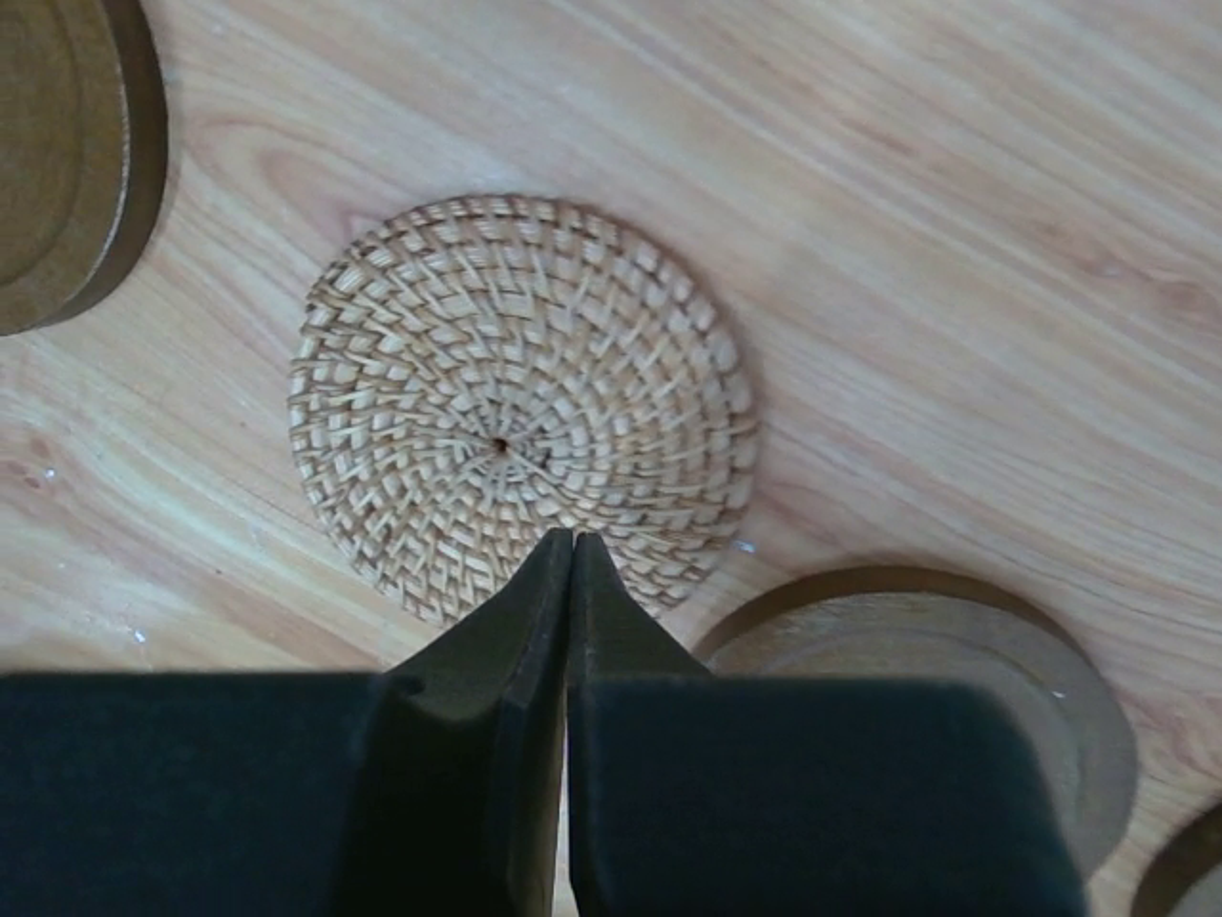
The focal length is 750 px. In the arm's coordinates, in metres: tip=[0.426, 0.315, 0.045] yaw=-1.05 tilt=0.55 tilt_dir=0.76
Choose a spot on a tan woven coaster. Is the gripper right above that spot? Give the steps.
Tan woven coaster: pixel (518, 394)
Where the gripper would land: (590, 512)
Offset right in the picture ≈ -0.015 m
Offset up in the picture ≈ 0.026 m
Picture right, in the arm's axes = (cos(yaw), sin(yaw)) = (cos(-1.05), sin(-1.05)) = (0.498, -0.867)
Picture up, in the arm's axes = (-sin(yaw), cos(yaw)) = (0.867, 0.498)
Move = offset right * picture right + offset up * picture up = -0.015 * (0.498, -0.867) + 0.026 * (0.867, 0.498) = (0.015, 0.026) m
Target = tip + move = (0.426, 0.315) + (0.015, 0.026) = (0.441, 0.341) m
Length of the move = sqrt(0.015^2 + 0.026^2) = 0.030 m
Lined up (within 0.02 m)? 0.030 >= 0.02, so no
